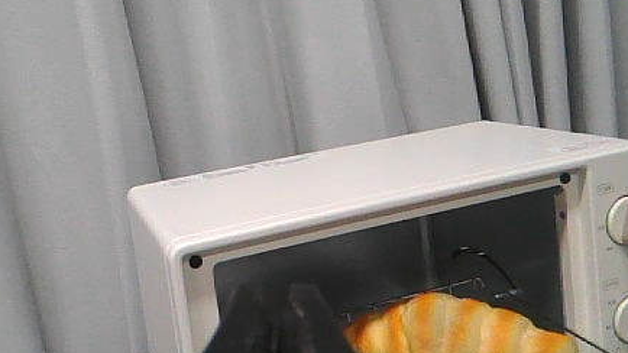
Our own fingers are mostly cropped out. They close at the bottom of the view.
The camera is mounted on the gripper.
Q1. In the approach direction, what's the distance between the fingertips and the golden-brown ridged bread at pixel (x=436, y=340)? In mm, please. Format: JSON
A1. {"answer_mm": 280}

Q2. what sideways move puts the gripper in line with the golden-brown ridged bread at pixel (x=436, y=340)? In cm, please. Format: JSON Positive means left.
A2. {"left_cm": -10.7}

